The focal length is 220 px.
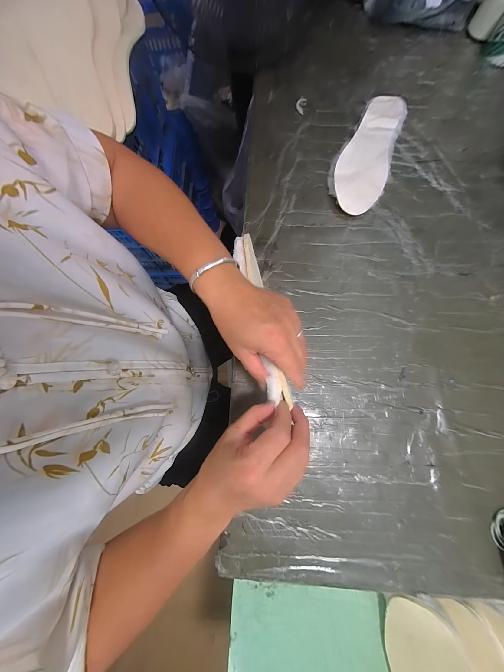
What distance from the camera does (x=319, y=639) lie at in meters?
0.31

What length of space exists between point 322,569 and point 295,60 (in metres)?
0.90

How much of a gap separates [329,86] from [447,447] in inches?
29.04

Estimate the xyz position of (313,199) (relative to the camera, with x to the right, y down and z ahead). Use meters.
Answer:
(0.115, -0.256, 0.417)

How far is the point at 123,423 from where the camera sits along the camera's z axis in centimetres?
22.0

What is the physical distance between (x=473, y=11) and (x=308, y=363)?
2.673 ft

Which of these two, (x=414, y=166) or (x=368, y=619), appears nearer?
(x=368, y=619)

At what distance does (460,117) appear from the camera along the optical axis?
454 mm

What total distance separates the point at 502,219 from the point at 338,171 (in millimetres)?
304

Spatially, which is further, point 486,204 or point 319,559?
point 486,204

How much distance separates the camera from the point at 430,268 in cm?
38.2

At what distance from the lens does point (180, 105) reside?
734mm

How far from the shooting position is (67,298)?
0.19 meters

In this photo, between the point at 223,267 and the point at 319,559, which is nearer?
the point at 223,267

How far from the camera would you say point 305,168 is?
43.4 centimetres

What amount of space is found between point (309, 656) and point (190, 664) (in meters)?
1.17

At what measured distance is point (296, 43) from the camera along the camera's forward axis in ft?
1.67

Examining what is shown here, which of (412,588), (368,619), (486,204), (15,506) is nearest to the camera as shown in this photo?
(15,506)

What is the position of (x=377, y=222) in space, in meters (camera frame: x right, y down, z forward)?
(0.228, -0.207, 0.404)

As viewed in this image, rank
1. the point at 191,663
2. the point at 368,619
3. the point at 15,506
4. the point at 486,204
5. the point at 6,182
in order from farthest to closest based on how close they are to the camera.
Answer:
the point at 191,663 > the point at 486,204 > the point at 368,619 > the point at 6,182 > the point at 15,506

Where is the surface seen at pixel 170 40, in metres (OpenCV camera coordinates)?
(-0.359, -1.306, 0.986)

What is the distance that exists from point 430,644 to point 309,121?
83.9 cm

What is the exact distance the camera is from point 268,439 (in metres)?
0.20
